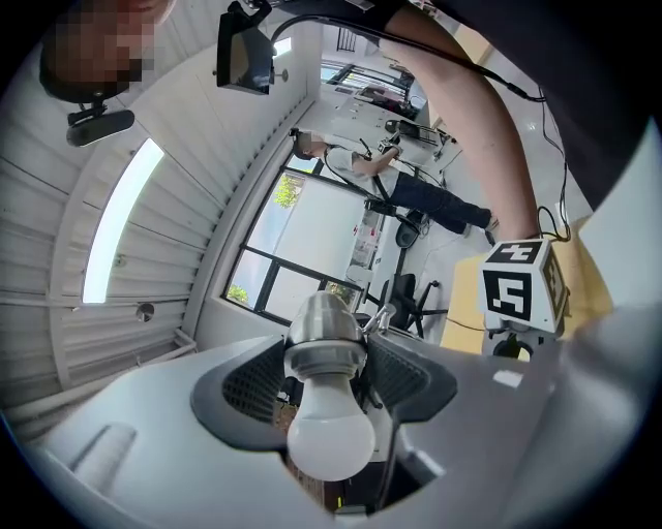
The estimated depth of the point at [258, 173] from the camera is 91.6 inches.
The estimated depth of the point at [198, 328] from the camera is 77.8 inches.
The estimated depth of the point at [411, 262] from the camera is 83.0 inches.
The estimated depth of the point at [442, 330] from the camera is 44.2 inches.
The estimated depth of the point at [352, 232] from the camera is 104.9 inches.
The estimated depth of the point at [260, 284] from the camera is 95.8 inches.
